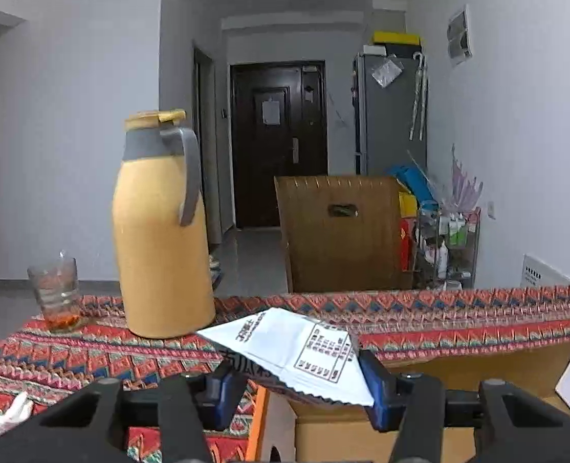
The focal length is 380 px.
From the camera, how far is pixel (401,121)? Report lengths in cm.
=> 285.6 centimetres
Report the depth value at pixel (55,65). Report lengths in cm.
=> 245.2 centimetres
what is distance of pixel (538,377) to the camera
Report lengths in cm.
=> 30.4 centimetres
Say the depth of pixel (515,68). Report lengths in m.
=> 1.380 metres
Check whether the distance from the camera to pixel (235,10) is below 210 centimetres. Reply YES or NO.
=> NO
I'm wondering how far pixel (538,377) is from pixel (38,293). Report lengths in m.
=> 0.664 metres
